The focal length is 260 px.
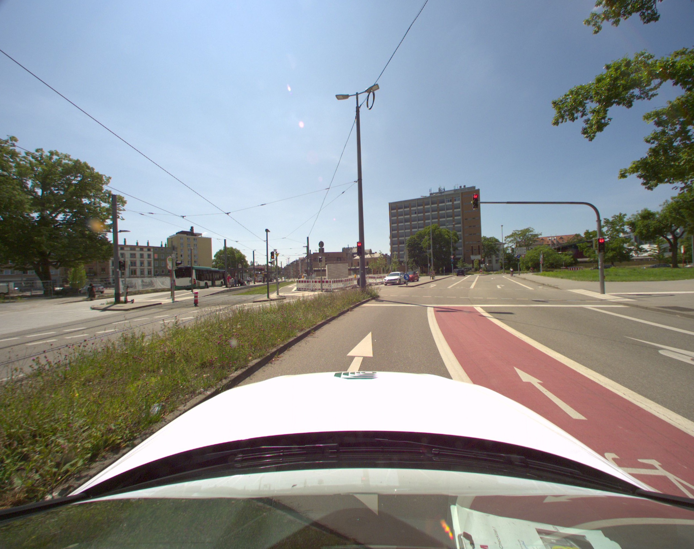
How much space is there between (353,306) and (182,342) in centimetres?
688

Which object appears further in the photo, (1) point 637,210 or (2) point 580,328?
(1) point 637,210

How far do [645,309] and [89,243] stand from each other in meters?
58.9

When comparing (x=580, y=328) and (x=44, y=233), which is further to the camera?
(x=44, y=233)

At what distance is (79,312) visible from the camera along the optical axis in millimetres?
14097

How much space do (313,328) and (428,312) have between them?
15.9 feet

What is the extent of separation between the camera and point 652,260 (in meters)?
76.5

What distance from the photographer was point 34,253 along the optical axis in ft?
117

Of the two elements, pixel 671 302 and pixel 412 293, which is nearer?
pixel 671 302

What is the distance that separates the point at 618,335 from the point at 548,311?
363cm

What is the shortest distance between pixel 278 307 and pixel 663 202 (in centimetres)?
5928

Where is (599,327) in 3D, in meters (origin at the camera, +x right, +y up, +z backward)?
(6.53, -1.41, -6.85)

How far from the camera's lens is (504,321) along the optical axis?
313 inches

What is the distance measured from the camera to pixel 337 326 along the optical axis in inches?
294

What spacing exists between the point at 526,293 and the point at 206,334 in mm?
17361

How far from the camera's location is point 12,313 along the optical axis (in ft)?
51.9

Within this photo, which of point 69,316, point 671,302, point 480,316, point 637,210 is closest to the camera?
point 480,316

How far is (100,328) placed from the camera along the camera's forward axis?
28.8ft

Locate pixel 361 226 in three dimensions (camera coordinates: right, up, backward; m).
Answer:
(0.57, 2.71, -15.26)

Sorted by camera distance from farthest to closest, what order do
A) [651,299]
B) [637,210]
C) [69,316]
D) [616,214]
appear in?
[616,214] → [637,210] → [69,316] → [651,299]

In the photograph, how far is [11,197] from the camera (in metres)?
29.7

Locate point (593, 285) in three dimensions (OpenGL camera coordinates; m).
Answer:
(17.42, -0.93, -18.72)

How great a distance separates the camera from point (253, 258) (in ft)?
183
